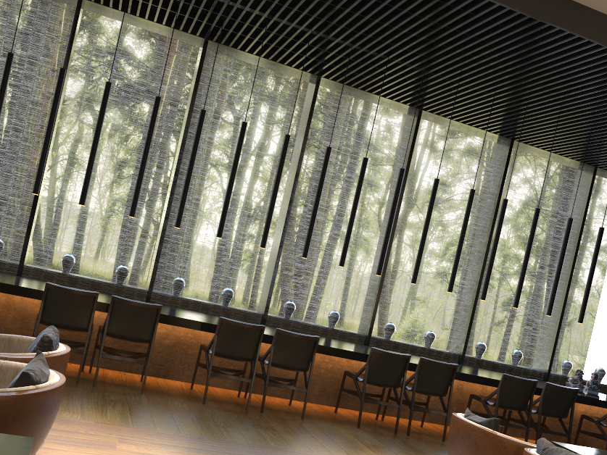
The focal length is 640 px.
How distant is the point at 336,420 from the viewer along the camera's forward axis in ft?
21.3

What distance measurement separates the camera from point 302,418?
618cm

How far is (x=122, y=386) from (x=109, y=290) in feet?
6.83

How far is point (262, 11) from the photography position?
6972mm

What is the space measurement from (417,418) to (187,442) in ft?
12.5

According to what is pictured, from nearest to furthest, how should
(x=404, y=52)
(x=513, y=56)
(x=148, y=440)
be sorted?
(x=148, y=440) → (x=513, y=56) → (x=404, y=52)

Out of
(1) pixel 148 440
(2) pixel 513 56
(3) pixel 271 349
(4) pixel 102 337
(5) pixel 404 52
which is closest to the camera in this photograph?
(1) pixel 148 440

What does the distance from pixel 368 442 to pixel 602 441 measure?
4265mm

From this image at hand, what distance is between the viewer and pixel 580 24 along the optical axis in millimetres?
5797

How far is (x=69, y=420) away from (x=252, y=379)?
205 cm

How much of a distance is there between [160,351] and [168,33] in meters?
3.86

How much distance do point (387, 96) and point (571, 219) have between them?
2.81m

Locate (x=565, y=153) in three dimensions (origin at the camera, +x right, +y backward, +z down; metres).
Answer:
(3.76, -9.53, -1.05)

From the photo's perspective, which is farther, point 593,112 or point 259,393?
point 593,112

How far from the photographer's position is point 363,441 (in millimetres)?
5827

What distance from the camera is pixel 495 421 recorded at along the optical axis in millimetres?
4527

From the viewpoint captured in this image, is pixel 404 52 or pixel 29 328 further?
pixel 404 52

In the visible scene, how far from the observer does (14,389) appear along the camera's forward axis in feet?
8.94

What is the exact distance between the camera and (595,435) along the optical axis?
25.4ft

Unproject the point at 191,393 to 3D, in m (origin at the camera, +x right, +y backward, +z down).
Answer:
(-1.11, -6.21, 1.64)

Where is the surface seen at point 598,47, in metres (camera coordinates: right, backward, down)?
(2.63, -5.99, -1.60)

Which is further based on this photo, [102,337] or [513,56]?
[513,56]

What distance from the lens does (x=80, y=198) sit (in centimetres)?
637
